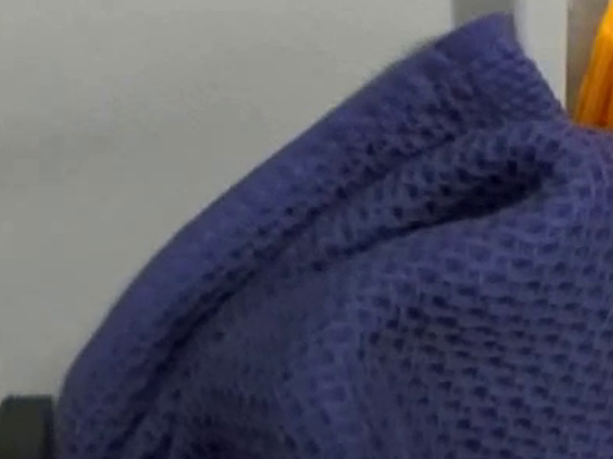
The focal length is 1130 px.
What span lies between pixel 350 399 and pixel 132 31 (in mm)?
98

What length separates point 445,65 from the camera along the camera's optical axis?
260mm

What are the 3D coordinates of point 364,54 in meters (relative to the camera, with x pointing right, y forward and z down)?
(0.012, 0.266, -0.040)

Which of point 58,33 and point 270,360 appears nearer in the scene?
point 270,360

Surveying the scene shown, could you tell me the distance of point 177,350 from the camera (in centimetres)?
26.8

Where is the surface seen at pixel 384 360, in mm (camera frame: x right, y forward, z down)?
(15, 225, 26)

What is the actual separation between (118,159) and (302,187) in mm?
44

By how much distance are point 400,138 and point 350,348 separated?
6.8 cm

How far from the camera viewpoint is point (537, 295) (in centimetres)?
23.2

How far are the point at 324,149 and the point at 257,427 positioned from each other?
74 mm

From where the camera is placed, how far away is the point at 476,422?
0.238 meters

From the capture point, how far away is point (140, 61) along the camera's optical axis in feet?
0.832

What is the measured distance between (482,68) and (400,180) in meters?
0.030

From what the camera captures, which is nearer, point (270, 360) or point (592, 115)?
point (270, 360)

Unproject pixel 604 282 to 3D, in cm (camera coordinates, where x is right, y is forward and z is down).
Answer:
(5.9, 23.9, 1.1)

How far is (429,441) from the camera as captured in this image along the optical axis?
23.3 cm

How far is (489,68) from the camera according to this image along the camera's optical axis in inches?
10.12

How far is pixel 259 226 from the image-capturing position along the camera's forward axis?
0.880ft

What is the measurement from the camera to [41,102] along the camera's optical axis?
251 mm

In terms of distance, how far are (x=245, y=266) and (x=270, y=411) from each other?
0.059 m
